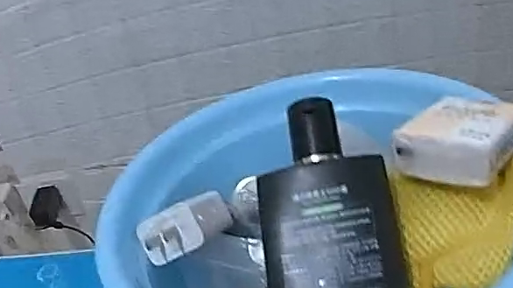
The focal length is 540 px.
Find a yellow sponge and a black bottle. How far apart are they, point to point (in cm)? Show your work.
Yellow sponge: pixel (458, 234), depth: about 22.9 cm
Black bottle: pixel (336, 261), depth: about 22.4 cm
Offset across the image: about 5.6 cm
Depth offset = 22.9 - 22.4 = 0.5 cm
Total distance = sqrt(offset across the image^2 + depth offset^2) = sqrt(5.6^2 + 0.5^2) = 5.6 cm
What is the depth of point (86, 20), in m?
0.741
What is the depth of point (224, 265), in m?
0.281
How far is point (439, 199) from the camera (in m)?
0.237
